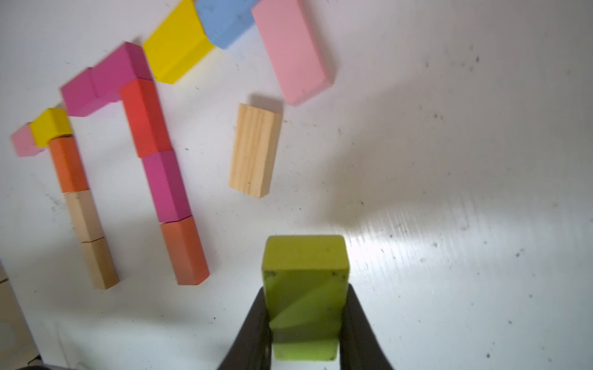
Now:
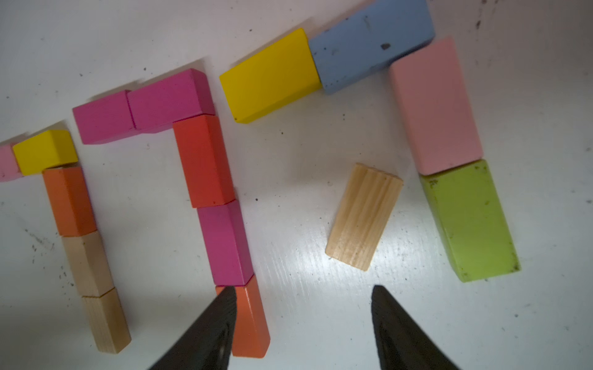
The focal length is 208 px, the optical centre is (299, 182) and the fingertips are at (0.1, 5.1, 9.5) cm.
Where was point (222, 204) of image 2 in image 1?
[156, 152]
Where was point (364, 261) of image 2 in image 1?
[255, 188]
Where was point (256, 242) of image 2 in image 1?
[190, 187]
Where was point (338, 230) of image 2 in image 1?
[234, 163]
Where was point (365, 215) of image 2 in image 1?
[251, 147]
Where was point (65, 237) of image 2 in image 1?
[66, 194]
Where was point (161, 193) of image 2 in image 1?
[125, 152]
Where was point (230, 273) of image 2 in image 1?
[168, 211]
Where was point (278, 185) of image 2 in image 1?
[200, 134]
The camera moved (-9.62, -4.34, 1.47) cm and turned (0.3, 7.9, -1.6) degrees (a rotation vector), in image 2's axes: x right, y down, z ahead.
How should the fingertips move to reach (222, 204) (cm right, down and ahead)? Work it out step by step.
Match in image 1: (156, 152)
Lens distortion: small
With the camera's turn undone = (156, 152) rotated by (-0.3, -7.9, 1.6) degrees = (110, 145)
Shift in x = 110 − 222 = -112 px
Pixels from centre = 110 − 299 = -189 px
Depth = (focal length × move right − pixels from centre × move ahead) / shift = (208 × (-9.62) − (-189) × 1.47) / (-112) = (-2000.96 − (-277.83)) / (-112) = -1723.13 / (-112) = 15.4 cm
Right of the camera = (x − centre x) × depth / focal length = (222 − 299) × 15.4 / 208 = -5.7 cm
Down from the camera = (y − centre y) × depth / focal length = (204 − 182) × 15.4 / 208 = 1.6 cm
From the fingertips = (right, down, depth) − fingertips = (-5.7, 1.6, 15.4) − (0.1, 5.1, 9.5) = (-5.8, -3.5, 5.9) cm
Between the fingers? no
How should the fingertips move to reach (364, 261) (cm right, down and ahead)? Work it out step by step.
Match in image 1: (255, 188)
Lens distortion: small
With the camera's turn undone = (255, 188) rotated by (-0.3, -7.9, 1.6) degrees = (224, 188)
Shift in x = 224 − 364 = -140 px
Pixels from centre = 224 − 299 = -75 px
Depth = (focal length × move right − pixels from centre × move ahead) / shift = (208 × (-9.62) − (-75) × 1.47) / (-140) = (-2000.96 − (-110.25)) / (-140) = -1890.71 / (-140) = 13.5 cm
Right of the camera ≈ 4.2 cm
Down from the camera ≈ 4.8 cm
From the fingertips = (right, down, depth) − fingertips = (4.2, 4.8, 13.5) − (0.1, 5.1, 9.5) = (4.1, -0.3, 4.0) cm
Between the fingers? no
